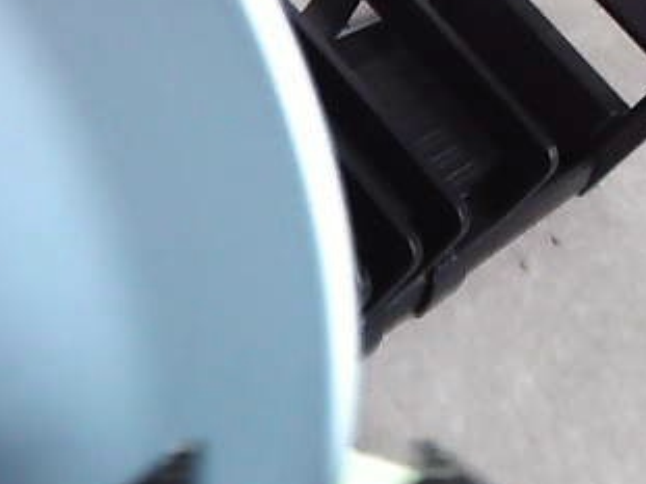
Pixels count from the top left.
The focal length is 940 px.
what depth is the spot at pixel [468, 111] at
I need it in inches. Its depth is about 13.5 in.
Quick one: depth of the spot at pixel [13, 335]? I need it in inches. Approximately 7.0 in.
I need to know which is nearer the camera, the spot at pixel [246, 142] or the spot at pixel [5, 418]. Closer: the spot at pixel [246, 142]
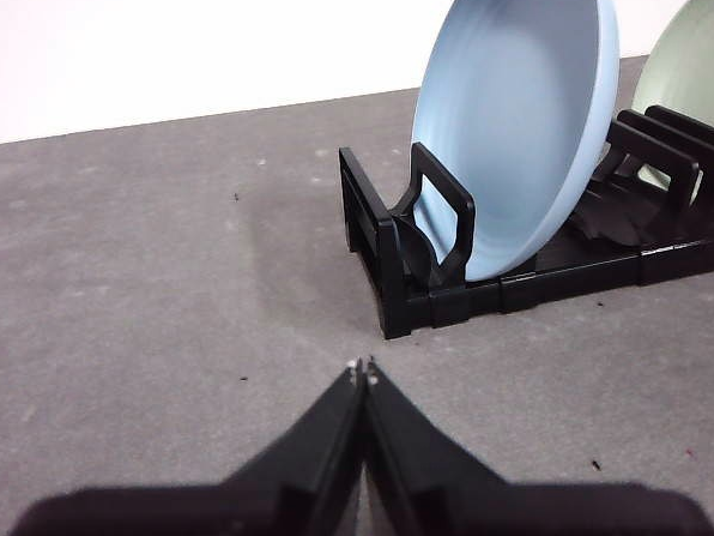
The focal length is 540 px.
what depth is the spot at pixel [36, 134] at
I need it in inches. Its depth is about 27.0 in.
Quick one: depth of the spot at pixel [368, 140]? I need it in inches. Approximately 23.2 in.
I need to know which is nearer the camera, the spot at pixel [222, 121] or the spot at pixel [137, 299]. Closer: the spot at pixel [137, 299]
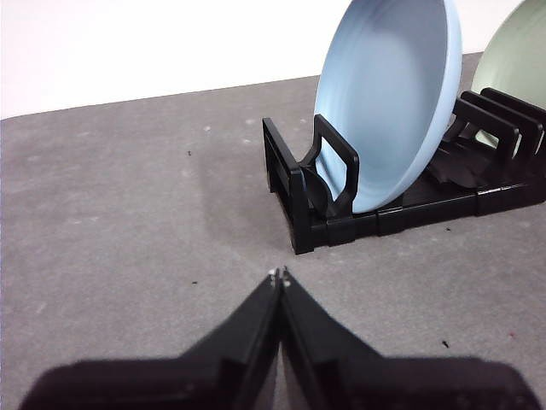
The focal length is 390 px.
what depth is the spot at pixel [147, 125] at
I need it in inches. Its depth is about 22.9 in.
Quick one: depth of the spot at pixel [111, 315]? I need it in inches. Approximately 10.9 in.
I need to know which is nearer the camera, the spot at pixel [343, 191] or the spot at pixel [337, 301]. Closer: the spot at pixel [337, 301]
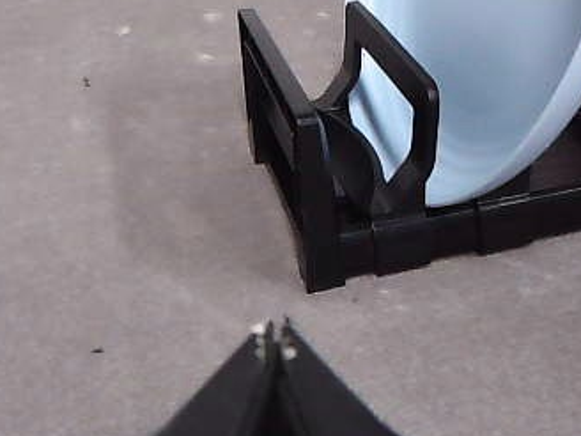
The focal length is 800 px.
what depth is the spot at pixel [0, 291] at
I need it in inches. Its depth is about 13.0 in.
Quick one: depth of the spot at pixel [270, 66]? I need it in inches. Approximately 12.7 in.
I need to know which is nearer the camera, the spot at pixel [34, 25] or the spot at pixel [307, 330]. Closer: the spot at pixel [307, 330]
